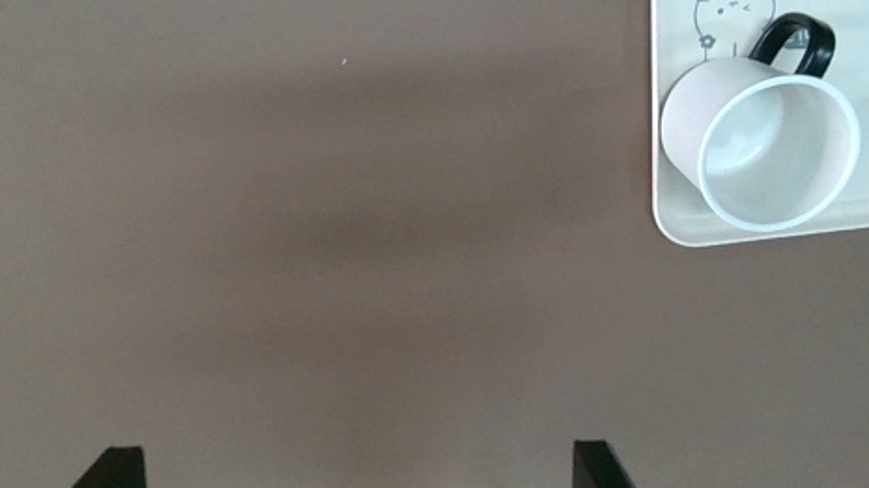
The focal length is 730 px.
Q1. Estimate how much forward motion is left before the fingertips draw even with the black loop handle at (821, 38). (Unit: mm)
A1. 254 millimeters

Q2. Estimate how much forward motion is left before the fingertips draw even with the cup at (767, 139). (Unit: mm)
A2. 344 millimeters

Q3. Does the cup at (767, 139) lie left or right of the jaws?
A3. Right

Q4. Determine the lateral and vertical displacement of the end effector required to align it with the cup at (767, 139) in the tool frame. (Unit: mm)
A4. 258 millimeters to the right, then 65 millimeters up

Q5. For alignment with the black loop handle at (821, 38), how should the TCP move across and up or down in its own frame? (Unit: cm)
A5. 24.3 centimeters to the right, then 12.4 centimeters up

